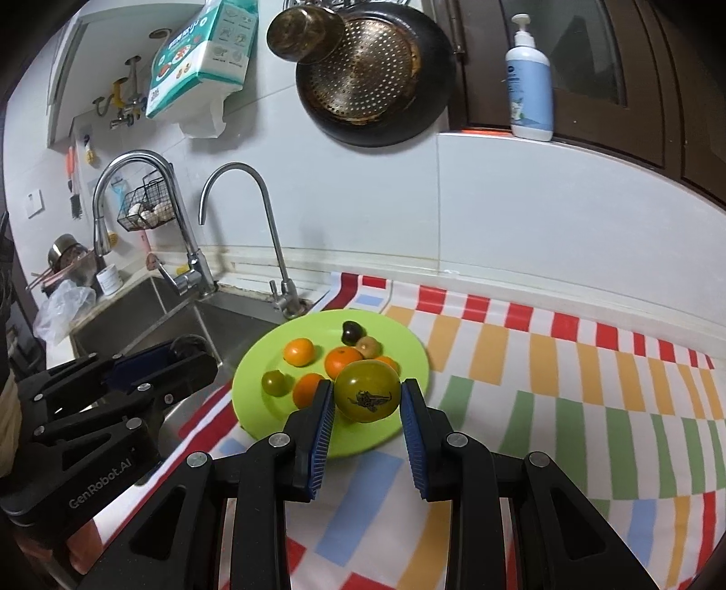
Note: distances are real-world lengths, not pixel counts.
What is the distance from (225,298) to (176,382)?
18.98 inches

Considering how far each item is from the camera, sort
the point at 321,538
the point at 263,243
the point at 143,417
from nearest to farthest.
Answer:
the point at 143,417 < the point at 321,538 < the point at 263,243

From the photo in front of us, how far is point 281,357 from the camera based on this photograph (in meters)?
0.338

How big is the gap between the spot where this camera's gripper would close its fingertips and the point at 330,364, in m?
0.166

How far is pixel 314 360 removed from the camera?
0.333 meters

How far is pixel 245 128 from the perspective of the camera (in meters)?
0.399

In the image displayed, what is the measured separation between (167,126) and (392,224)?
66.6 centimetres

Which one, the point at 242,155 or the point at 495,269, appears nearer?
the point at 495,269

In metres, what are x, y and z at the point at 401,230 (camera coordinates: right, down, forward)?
(0.051, -0.122, 0.403)

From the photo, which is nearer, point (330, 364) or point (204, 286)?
point (330, 364)

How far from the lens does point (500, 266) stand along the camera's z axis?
364mm

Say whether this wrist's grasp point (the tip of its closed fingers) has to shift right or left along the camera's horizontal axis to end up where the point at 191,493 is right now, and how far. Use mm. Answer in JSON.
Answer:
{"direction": "left", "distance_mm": 43}

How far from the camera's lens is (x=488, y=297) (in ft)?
1.244

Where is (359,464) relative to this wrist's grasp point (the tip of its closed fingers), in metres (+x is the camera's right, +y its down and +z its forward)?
(-0.008, 0.097, 0.093)

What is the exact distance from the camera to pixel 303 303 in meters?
0.475

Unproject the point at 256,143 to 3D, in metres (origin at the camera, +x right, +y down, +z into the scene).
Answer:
(-0.201, -0.306, 0.412)

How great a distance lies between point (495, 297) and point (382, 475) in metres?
0.287

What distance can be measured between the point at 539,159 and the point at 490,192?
84 millimetres

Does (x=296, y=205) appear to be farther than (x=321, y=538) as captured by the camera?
Yes

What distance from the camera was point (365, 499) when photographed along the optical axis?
0.634 ft

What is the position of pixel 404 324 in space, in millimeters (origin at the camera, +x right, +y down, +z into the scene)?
(51, 16, 386)

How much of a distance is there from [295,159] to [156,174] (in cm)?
59.1

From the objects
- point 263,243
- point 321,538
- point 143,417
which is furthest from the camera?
point 263,243

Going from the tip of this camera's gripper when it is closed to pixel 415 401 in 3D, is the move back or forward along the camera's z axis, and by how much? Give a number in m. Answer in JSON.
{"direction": "back", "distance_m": 0.033}

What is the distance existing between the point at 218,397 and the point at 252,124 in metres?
0.452

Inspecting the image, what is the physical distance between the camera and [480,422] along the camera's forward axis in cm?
24.2

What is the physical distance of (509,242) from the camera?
33.9cm
